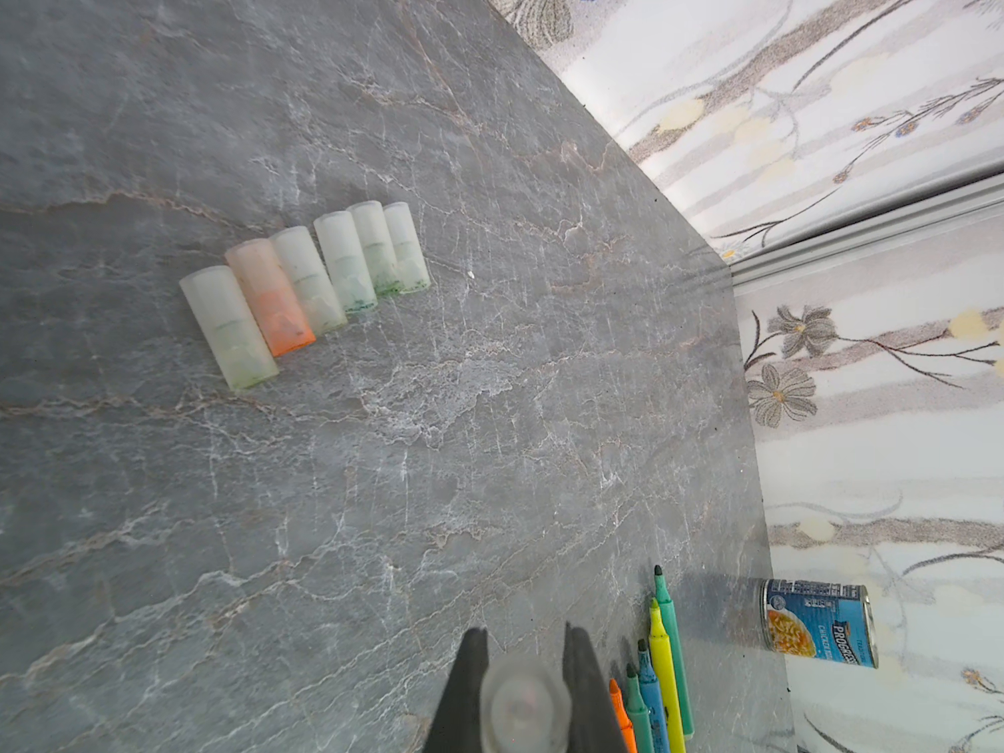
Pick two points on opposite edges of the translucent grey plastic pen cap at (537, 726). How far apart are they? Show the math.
Physical span ≈ 1.3 cm
Edges: (481, 726), (568, 726)
Apparent span = 568 - 481 = 87 px
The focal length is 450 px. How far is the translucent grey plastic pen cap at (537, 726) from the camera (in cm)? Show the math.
Distance = focal length × physical span / apparent span = 450 × 1.3 / 87 = 6.7 cm
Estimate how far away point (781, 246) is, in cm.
75.4
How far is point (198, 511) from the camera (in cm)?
13.9
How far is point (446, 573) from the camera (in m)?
0.207
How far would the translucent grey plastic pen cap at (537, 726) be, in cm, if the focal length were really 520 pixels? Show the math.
Distance = focal length × physical span / apparent span = 520 × 1.3 / 87 = 7.8 cm
